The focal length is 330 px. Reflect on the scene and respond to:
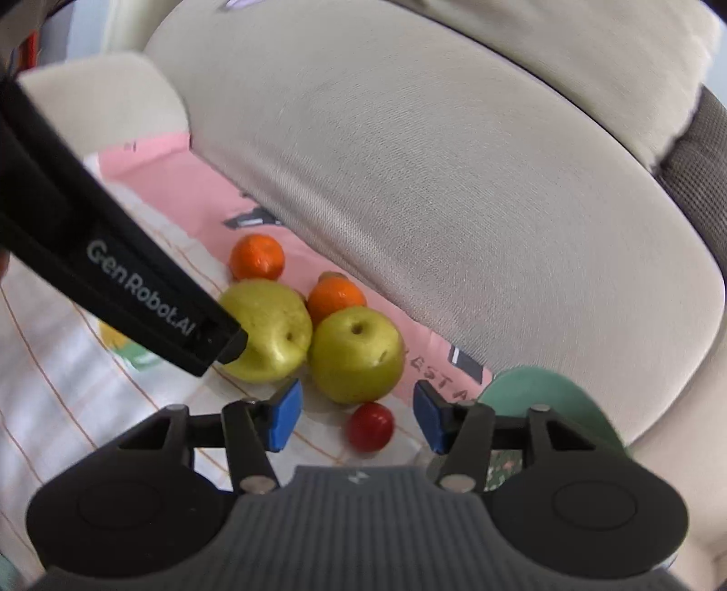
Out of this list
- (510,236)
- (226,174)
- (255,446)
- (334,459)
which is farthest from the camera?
(226,174)

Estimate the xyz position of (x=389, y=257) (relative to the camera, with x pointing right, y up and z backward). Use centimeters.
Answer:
(3.1, 4.9, -35.5)

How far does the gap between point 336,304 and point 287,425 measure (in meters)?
0.143

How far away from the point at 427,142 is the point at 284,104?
0.567 ft

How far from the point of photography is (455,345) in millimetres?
363

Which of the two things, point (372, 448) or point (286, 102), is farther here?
point (286, 102)

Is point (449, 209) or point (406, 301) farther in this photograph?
point (406, 301)

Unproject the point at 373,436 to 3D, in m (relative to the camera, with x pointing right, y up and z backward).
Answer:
(0.009, -0.086, -0.213)

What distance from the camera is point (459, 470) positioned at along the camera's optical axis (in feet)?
0.211

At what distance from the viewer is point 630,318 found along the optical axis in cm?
29.3

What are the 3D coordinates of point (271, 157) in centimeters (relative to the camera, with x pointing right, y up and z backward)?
(-10.3, 17.2, -36.3)

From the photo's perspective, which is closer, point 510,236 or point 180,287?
point 180,287

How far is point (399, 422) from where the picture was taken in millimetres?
248

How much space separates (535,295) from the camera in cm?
31.9

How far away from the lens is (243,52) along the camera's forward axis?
0.335 metres

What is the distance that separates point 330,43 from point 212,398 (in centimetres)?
38.2

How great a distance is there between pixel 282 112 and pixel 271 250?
199 millimetres

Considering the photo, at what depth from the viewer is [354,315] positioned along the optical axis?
21.7 cm

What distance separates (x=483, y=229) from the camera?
31.7cm

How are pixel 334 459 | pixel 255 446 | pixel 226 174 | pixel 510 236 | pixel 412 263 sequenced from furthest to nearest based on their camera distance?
pixel 226 174 → pixel 412 263 → pixel 510 236 → pixel 334 459 → pixel 255 446

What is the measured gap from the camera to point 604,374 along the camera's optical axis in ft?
1.038

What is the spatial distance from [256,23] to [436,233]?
0.368 m

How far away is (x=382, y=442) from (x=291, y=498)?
0.178m
